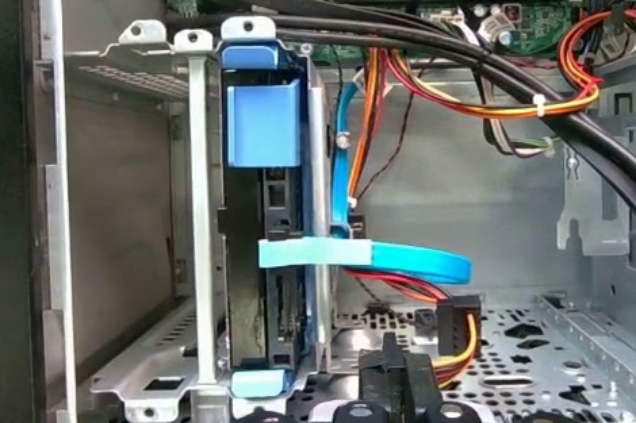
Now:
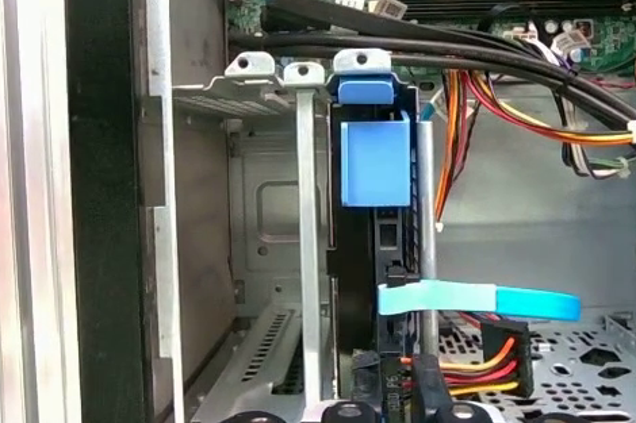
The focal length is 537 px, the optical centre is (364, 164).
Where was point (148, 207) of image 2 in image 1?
[39, 165]
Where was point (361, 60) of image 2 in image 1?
[248, 27]
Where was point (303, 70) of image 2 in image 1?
[193, 38]
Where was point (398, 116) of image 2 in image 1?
[289, 83]
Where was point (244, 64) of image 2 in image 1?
[136, 31]
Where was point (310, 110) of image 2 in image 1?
[201, 76]
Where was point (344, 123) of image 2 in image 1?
[230, 87]
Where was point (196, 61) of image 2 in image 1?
hidden
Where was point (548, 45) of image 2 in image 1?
[475, 28]
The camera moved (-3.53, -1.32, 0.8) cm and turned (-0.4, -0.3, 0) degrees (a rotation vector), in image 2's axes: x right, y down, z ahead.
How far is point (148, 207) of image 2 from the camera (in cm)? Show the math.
Match in image 1: (39, 165)
Lens distortion: small
Without the rotation = (39, 165) rotated by (0.4, 0.3, 0) degrees = (43, 161)
Shift in x = 43 - 148 = -105 px
Pixels from centre = 43 - 364 = -321 px
Depth = (focal length × move right - pixels from centre × move ahead) / shift = (537 × (-3.53) - (-321) × 0.8) / (-105) = (-1895.61 - (-256.8)) / (-105) = -1638.81 / (-105) = 15.6 cm
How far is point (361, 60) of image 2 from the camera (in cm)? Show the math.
Match in image 1: (248, 27)
Lens distortion: small
Without the rotation = (248, 27) rotated by (0.4, 0.3, 0) degrees = (251, 23)
Shift in x = 251 - 361 = -110 px
Pixels from centre = 251 - 364 = -113 px
Depth = (focal length × move right - pixels from centre × move ahead) / shift = (537 × (-3.53) - (-113) × 0.8) / (-110) = (-1895.61 - (-90.4)) / (-110) = -1805.21 / (-110) = 16.4 cm
